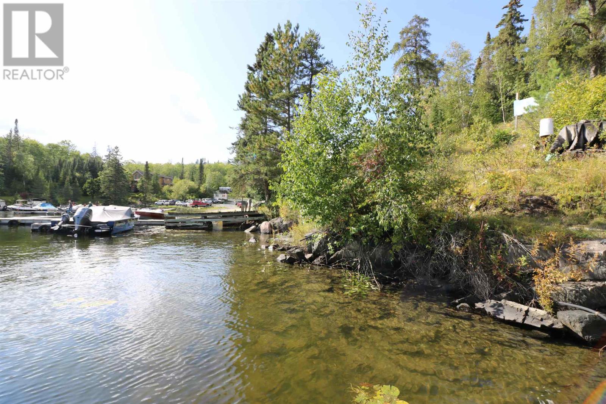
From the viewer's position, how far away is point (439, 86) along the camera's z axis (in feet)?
101

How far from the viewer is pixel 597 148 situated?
10141mm

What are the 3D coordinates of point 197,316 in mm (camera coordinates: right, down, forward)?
(-2671, 2901, 7031)

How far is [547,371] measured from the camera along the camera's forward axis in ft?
15.6

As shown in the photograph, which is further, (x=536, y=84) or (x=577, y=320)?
(x=536, y=84)

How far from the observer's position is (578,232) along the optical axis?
7262mm

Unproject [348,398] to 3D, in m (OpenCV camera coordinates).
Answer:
(0.68, 2.91, 4.12)

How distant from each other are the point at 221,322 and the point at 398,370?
4072mm

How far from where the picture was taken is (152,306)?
7715 mm

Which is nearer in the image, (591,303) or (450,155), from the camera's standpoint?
(591,303)

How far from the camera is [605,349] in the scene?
5.37m

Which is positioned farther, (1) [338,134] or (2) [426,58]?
(2) [426,58]

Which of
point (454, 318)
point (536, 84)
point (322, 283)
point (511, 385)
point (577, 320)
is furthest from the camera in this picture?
point (536, 84)

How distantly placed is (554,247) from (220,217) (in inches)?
978

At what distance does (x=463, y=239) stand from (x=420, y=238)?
3.94ft

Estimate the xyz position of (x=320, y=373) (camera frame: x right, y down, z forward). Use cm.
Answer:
(29, 292, 472)

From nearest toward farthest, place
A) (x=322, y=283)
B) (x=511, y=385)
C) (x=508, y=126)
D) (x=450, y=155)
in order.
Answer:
(x=511, y=385)
(x=322, y=283)
(x=450, y=155)
(x=508, y=126)

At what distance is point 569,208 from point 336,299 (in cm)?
776

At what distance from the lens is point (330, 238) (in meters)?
11.6

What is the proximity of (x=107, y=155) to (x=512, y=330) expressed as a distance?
72.7 meters

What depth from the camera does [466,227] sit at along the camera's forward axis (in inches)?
342

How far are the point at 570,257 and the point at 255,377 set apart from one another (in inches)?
300

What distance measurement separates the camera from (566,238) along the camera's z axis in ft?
23.4
